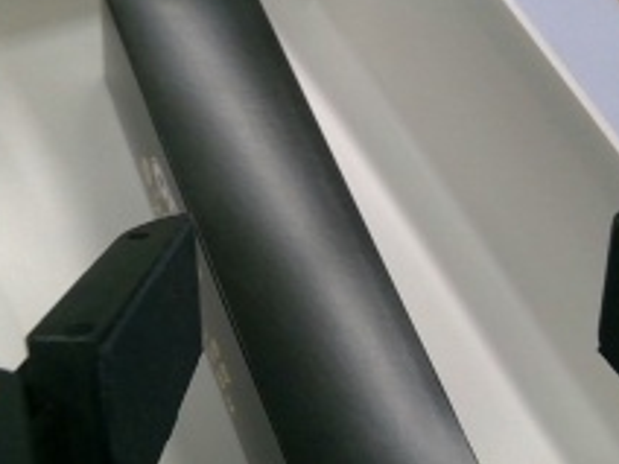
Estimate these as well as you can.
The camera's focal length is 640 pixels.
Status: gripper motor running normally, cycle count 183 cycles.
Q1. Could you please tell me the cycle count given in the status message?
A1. The cycle count is 183 cycles.

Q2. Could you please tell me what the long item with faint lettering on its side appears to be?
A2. It appears to be a long, narrow box.

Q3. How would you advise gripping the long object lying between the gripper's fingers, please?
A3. Gently, across its narrow width

Q4. distance from the point at (1,62) to the box seen at (284,284)? Use inches.
A4. about 5.7 inches

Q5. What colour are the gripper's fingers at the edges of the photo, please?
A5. Black

Q6. Between the point at (129,86) and the point at (258,325), what's closest to the camera?
A6. the point at (258,325)

